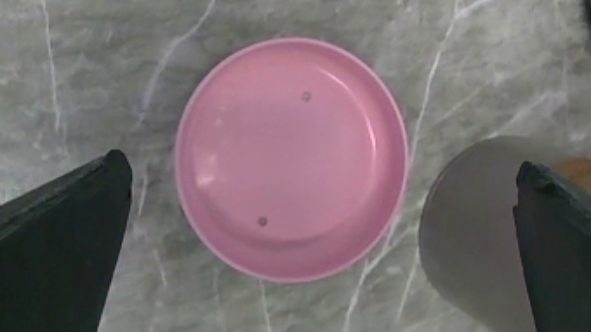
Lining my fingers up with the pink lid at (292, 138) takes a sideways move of 2.2cm to the left.
